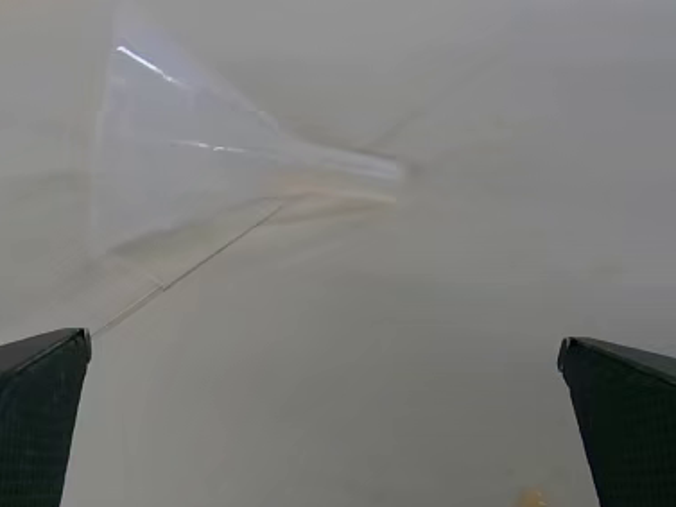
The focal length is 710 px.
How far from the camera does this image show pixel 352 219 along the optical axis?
0.20 m

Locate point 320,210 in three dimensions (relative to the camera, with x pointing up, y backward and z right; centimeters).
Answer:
(1.2, -20.5, -0.5)

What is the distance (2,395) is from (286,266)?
0.412 feet

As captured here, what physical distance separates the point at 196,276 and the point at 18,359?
0.11 metres

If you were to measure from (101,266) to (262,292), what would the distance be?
0.05 metres

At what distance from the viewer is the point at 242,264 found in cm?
19.3

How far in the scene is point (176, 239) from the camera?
20.4 centimetres

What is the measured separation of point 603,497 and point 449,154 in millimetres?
136

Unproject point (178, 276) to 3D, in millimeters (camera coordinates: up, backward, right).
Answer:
(-6, -193, -44)

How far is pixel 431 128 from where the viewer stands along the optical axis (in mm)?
224

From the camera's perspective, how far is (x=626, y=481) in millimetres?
86

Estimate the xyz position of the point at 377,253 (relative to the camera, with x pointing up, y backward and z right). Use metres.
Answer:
(0.000, -0.190, 0.010)

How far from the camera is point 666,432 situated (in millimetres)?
78

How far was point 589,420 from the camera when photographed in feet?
0.32

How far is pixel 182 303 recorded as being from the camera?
0.608 ft

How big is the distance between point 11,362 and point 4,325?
0.12m

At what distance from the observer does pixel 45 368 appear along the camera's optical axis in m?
0.08
